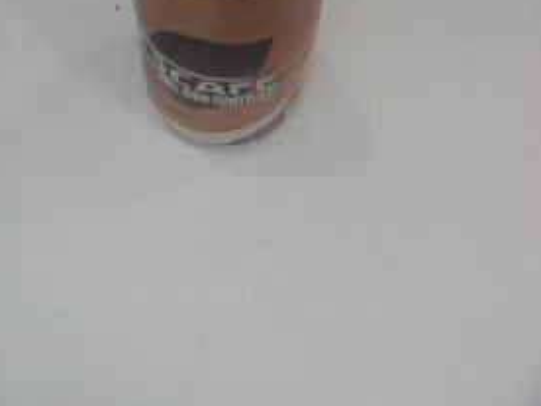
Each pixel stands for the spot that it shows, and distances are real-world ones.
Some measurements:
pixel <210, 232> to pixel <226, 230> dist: 0.6 centimetres.
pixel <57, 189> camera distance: 35.6 centimetres.
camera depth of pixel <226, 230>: 35.6 centimetres.
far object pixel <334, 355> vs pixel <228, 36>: Pixel <334, 355>.
